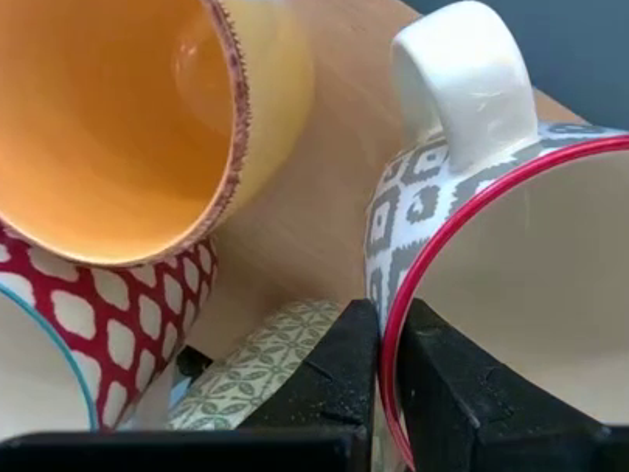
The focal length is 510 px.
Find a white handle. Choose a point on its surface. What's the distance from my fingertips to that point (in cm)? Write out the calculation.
Where the fingertips would meet: pixel (397, 331), depth ≈ 10.9 cm
White handle: pixel (460, 70), depth ≈ 10.1 cm
Forward = object depth − fingertip depth = 10.1 − 10.9 = -0.8 cm
Right of the fingertips ≈ 1.2 cm
Down from the fingertips ≈ -5.3 cm
Total distance = √(forward² + right² + down²) = √((-0.8)² + 1.2² + (-5.3)²) = 5.5 cm
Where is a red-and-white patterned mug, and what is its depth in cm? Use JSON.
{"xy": [20, 339], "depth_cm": 15.1}
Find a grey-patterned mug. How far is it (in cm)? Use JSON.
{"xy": [597, 244], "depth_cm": 13.3}
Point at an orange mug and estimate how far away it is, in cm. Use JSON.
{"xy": [118, 79], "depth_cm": 17.3}
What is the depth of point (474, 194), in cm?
10.0
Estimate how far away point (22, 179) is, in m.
0.138
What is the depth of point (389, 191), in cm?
13.4
